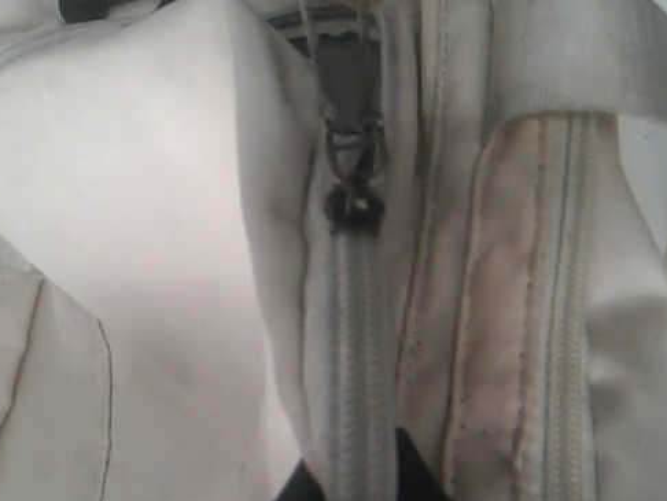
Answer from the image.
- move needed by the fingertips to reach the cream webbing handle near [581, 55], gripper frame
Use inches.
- right: 1.9 inches / up: 2.7 inches / forward: 2.3 inches
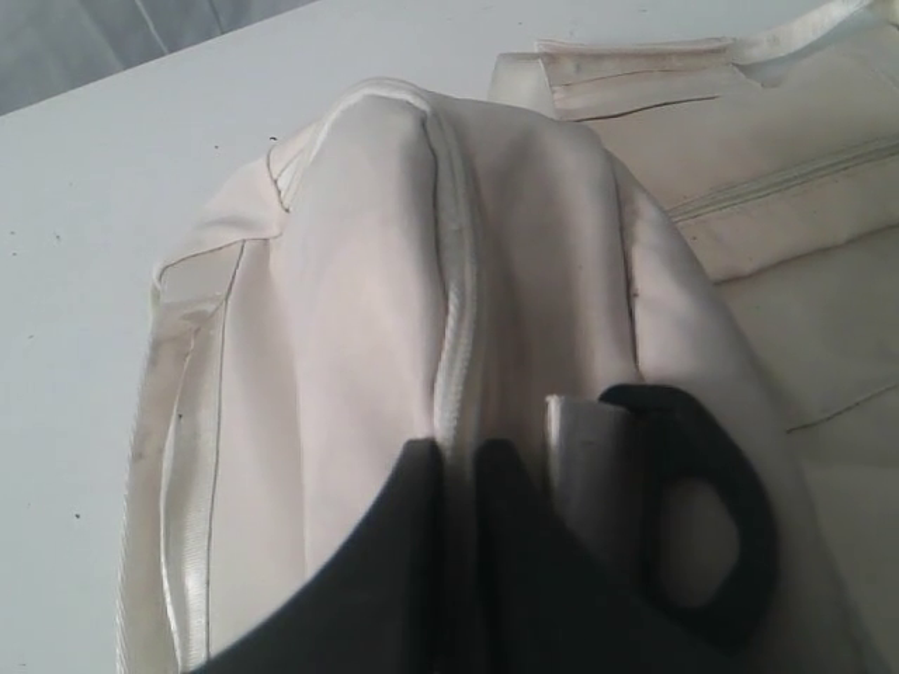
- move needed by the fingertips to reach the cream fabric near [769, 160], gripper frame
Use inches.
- right: 5.6 inches / up: 0.9 inches / forward: 8.5 inches
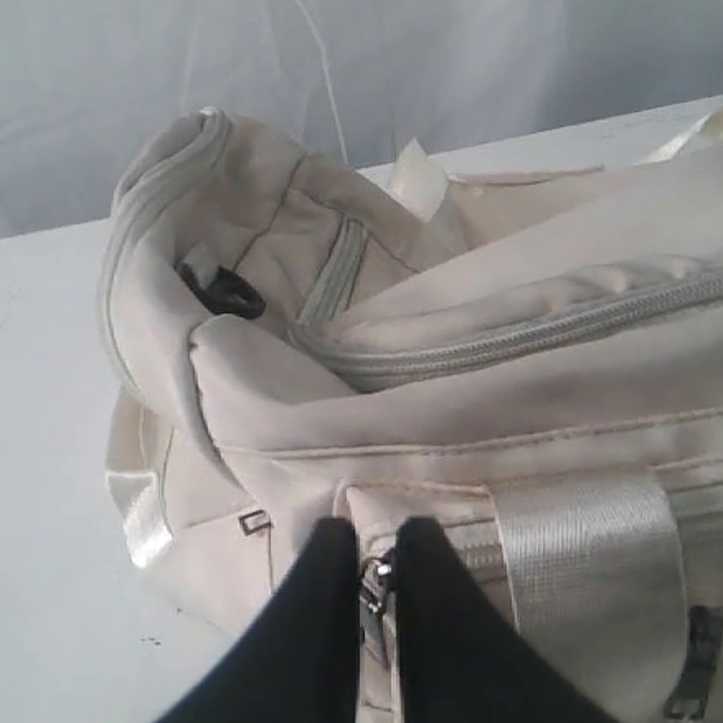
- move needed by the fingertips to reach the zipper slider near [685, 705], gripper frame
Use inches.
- right: 3.2 inches / down: 3.4 inches / forward: 2.6 inches
